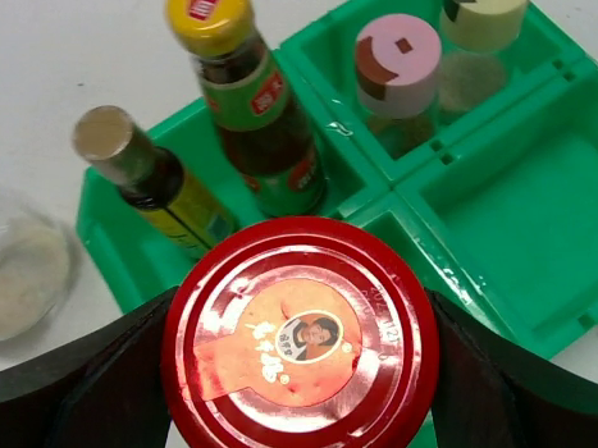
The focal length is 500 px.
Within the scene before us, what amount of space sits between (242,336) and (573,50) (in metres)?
0.28

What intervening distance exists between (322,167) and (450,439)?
0.23 m

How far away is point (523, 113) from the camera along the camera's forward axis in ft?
0.93

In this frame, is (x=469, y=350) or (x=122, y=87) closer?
(x=469, y=350)

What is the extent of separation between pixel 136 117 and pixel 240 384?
0.35m

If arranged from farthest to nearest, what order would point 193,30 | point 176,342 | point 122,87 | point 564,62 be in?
point 122,87 → point 564,62 → point 193,30 → point 176,342

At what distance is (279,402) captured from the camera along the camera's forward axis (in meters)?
0.11

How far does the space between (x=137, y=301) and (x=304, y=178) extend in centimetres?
12.9

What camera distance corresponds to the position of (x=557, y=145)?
0.35m

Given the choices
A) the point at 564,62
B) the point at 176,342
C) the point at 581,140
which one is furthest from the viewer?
the point at 581,140

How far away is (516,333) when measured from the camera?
0.792 ft

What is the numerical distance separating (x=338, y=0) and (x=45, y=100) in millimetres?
258

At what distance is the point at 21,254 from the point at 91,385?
11.07 inches

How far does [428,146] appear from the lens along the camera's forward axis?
283 millimetres

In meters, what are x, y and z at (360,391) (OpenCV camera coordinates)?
(0.013, 0.036, 0.106)

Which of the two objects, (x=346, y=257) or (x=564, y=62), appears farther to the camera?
(x=564, y=62)

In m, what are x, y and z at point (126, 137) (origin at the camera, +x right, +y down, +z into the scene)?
(-0.076, -0.038, 0.227)

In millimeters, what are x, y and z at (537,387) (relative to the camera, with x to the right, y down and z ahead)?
(37, 25, 75)

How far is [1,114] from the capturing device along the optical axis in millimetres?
434

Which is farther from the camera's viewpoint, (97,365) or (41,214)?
(41,214)

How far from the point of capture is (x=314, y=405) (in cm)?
10.6

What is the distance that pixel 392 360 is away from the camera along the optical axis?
0.11 m

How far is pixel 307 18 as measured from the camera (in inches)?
16.54
